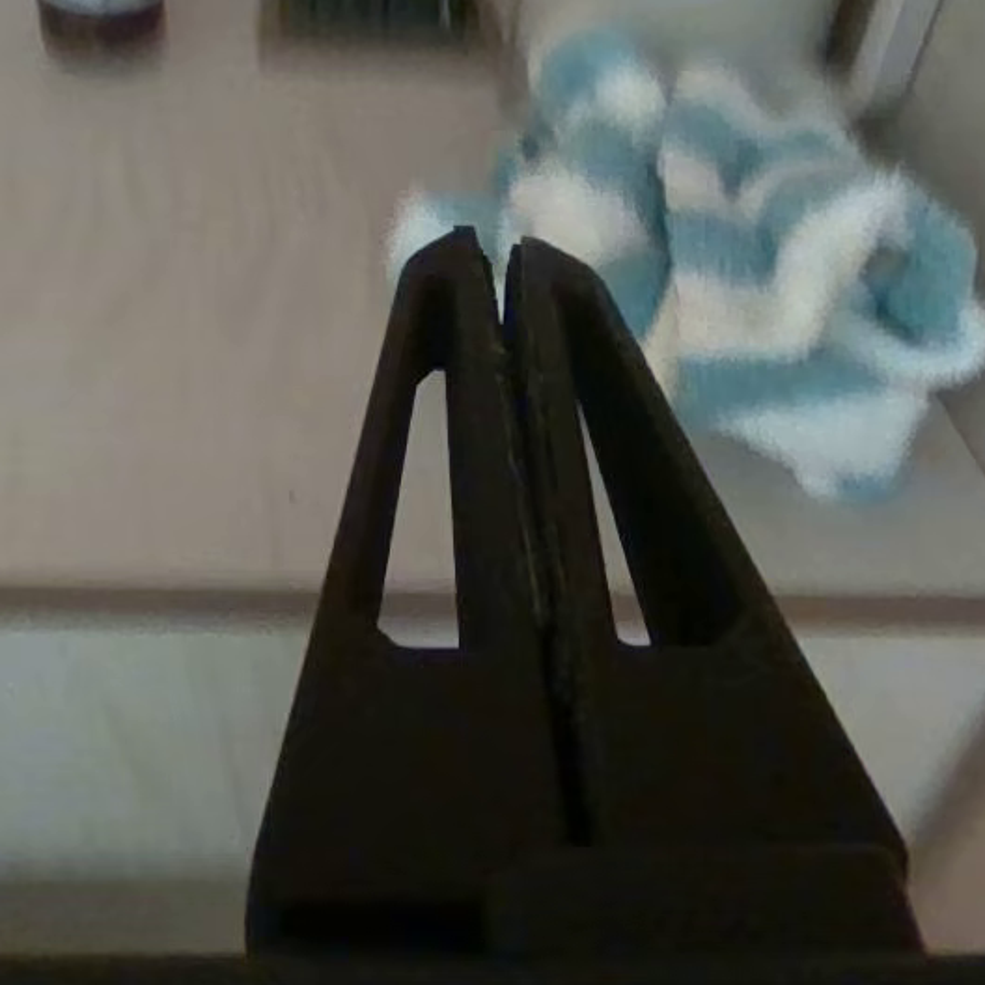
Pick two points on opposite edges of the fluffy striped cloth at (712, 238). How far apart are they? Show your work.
Actual size ≈ 17.4 cm
Endpoints: (517, 135), (972, 376)
Size in pixels = √((972 − 517)² + (376 − 135)²) = 515 px
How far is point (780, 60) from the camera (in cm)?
49.0
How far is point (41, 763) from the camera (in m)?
0.40
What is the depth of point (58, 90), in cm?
58.4
